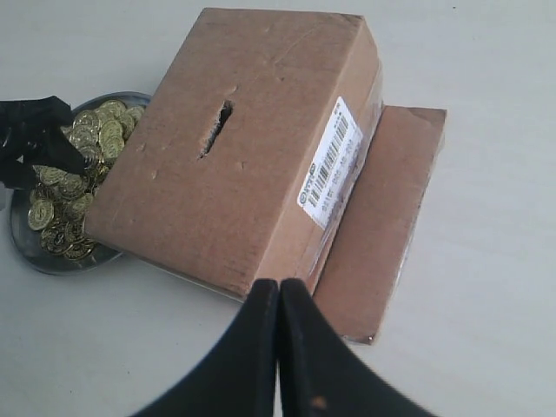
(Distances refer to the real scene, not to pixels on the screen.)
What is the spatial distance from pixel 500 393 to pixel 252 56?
0.873 ft

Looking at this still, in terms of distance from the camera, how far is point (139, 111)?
45.5 centimetres

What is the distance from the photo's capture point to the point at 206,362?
2.98 inches

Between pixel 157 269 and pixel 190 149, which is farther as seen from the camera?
pixel 157 269

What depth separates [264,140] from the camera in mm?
263

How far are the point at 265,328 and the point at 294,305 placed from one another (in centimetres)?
1.2

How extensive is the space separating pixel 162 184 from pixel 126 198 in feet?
0.085

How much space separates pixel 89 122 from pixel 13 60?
22.7 cm

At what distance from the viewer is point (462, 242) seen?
30.6 cm

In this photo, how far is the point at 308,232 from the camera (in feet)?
0.871

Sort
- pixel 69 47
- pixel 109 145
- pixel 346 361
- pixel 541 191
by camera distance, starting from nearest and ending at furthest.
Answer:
pixel 346 361
pixel 541 191
pixel 109 145
pixel 69 47

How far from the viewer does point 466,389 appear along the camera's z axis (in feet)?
0.880

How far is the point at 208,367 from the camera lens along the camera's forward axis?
74mm

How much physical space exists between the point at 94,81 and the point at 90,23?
10.8 cm

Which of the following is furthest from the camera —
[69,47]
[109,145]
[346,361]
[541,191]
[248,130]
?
[69,47]

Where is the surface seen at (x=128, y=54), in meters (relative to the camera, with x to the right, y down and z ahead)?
(-0.178, -0.165, 0.517)

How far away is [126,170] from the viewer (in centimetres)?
28.9

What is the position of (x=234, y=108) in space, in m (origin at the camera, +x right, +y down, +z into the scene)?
(-0.027, -0.055, 0.282)

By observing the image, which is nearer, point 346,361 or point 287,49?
point 346,361

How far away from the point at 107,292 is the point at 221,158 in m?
0.196

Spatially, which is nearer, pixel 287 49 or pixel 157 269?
pixel 287 49

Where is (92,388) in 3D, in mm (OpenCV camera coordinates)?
(-147, 158, 346)

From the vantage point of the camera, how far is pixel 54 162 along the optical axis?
362mm
